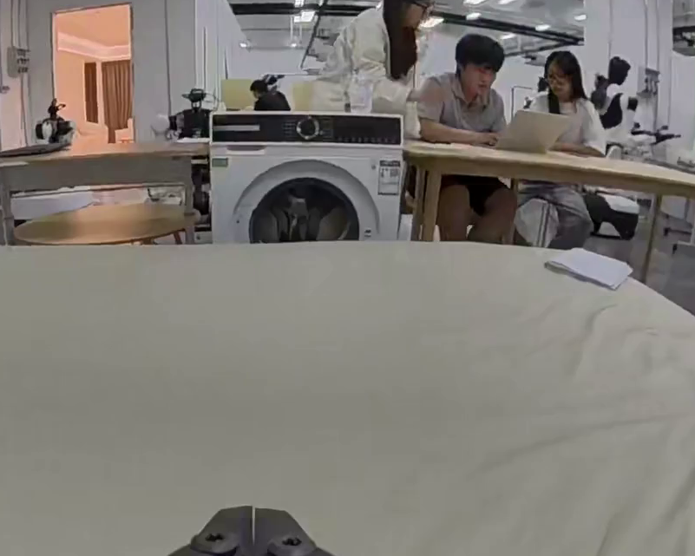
distance from camera to the spot at pixel x=609, y=212? (in m) -> I'd say 3.87 m.
distance from camera to the spot at pixel x=198, y=101? (in m) -> I'd say 2.69 m.
distance from camera to the spot at pixel x=147, y=178? (in m) -> I'd say 1.52 m.
distance from camera to the spot at pixel x=614, y=421? (in m) -> I'd say 0.46 m.
